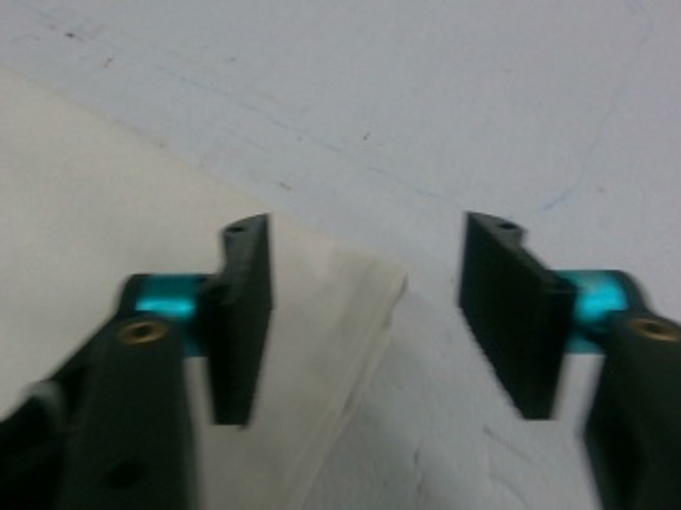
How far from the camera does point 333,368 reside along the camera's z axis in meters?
0.114

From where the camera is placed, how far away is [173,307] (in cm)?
7.7

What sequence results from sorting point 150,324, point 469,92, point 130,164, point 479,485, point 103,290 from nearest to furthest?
point 150,324 → point 479,485 → point 103,290 → point 130,164 → point 469,92

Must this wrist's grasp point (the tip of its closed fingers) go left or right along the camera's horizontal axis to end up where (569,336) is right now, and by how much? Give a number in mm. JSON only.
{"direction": "right", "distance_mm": 34}

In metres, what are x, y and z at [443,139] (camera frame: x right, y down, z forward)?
(0.039, -0.044, 0.179)

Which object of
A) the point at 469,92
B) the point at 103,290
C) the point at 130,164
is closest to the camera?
the point at 103,290

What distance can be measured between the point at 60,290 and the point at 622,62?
239 millimetres

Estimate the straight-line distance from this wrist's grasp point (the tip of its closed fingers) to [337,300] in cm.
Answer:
1.3

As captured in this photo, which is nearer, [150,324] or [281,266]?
[150,324]

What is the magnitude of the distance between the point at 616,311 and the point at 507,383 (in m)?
0.023

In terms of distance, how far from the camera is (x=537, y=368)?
8.1 centimetres

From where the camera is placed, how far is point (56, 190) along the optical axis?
0.161m

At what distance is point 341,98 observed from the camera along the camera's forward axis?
190 millimetres

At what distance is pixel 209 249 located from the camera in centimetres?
14.7

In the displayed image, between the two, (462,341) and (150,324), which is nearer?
(150,324)

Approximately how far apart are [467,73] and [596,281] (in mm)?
144

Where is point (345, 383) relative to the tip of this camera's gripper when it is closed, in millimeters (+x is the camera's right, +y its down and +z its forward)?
(-3, 28, 11)

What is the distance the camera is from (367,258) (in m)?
0.147

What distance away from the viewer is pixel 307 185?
0.165 metres

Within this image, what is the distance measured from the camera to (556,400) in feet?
0.270

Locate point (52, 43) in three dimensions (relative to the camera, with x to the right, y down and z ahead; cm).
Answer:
(-13.5, -10.0, 21.0)

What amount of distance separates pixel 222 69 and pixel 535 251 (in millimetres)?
148

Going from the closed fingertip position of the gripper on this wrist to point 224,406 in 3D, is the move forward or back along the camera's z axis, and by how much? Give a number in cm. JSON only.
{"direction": "back", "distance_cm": 3.7}

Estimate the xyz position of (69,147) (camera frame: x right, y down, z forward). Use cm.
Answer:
(-10.5, -4.2, 17.3)

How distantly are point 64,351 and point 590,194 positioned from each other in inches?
6.82

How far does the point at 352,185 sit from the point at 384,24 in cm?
10.2

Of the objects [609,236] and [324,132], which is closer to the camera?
[609,236]
